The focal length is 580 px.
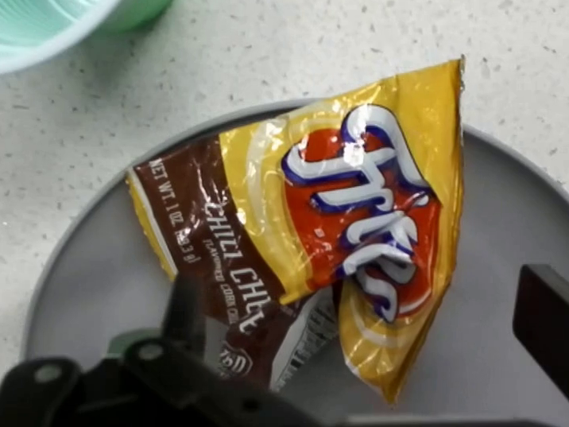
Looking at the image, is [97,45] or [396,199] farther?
[97,45]

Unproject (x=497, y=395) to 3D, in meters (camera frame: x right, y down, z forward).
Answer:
(0.094, 0.081, 0.261)

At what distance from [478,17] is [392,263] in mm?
107

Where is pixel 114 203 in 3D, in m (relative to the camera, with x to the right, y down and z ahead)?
(-0.069, -0.004, 0.231)

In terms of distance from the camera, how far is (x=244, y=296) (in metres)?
0.22

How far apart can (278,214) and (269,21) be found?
7.6 cm

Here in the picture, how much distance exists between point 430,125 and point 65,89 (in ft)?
0.47

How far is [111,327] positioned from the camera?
25.3cm

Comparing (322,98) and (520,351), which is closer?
(322,98)

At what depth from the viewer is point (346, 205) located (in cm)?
21.3

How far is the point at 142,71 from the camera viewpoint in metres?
0.23

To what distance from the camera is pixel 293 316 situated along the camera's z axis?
22.5 centimetres

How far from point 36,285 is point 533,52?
0.720 feet

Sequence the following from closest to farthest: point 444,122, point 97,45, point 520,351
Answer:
1. point 444,122
2. point 97,45
3. point 520,351

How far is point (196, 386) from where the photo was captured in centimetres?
9.6

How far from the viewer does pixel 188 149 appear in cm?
22.3

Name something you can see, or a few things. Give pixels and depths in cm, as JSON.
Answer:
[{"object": "bag", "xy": [296, 215], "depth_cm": 21.7}]

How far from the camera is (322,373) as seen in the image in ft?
0.85
